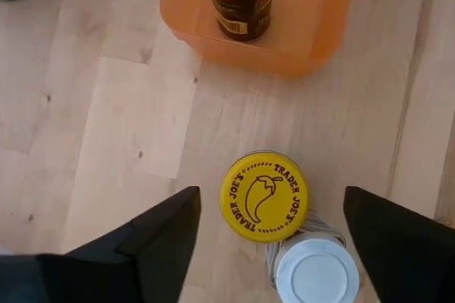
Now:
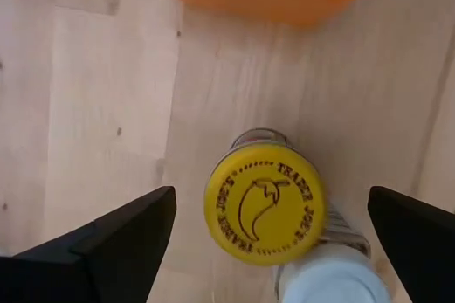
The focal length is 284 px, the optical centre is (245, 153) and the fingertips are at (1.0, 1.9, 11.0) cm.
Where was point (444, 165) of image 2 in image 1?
[409, 189]
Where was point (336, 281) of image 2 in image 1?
[317, 256]
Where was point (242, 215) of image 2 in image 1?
[248, 202]
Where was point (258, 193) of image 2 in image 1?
[260, 186]
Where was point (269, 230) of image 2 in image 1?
[267, 214]
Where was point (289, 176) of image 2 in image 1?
[282, 174]
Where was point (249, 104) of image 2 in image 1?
[250, 134]
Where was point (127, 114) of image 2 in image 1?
[149, 141]
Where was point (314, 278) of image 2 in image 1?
[301, 252]
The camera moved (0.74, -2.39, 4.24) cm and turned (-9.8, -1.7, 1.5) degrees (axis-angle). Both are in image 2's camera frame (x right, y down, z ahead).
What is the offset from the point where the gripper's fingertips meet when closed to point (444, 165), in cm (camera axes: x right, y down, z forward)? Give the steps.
Same point in image 1: (409, 189)
Lens distortion: small
With the camera's turn undone = (409, 189) rotated by (9.8, 1.7, -1.5) degrees = (420, 136)
Shift in y = 136 - 165 = -29 px
Pixels from centre = 136 - 153 = -17 px
Depth = (focal length * move down - pixels from centre * move ahead) / shift = (284 * (-2.39) - (-17) * 4.24) / (-29) = (-678.76 - (-72.08)) / (-29) = -606.68 / (-29) = 20.9 cm
Right of the camera ≈ 14.9 cm
Down from the camera ≈ 0.9 cm
Offset = (right, down, depth) - fingertips = (14.9, 0.9, 20.9) - (1.0, 1.9, 11.0) = (13.9, -1.0, 9.9) cm
Would closing now pinch that exact spot? no
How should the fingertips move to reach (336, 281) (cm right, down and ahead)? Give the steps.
Same point in image 1: (317, 256)
Lens distortion: small
With the camera's turn undone = (317, 256) rotated by (9.8, 1.7, -1.5) degrees = (325, 202)
Shift in y = 202 - 281 = -79 px
Pixels from centre = 202 - 153 = 49 px
Depth = (focal length * move down - pixels from centre * move ahead) / shift = (284 * (-2.39) - 49 * 4.24) / (-79) = (-678.76 - 207.76) / (-79) = -886.52 / (-79) = 11.2 cm
Right of the camera = (x - centre x) * depth / focal length = (336 - 245) * 11.2 / 284 = 3.6 cm
Down from the camera = (y - centre y) * depth / focal length = (281 - 153) * 11.2 / 284 = 5.0 cm
Offset = (right, down, depth) - fingertips = (3.6, 5.0, 11.2) - (1.0, 1.9, 11.0) = (2.6, 3.1, 0.2) cm
Would closing now pinch that exact spot? no
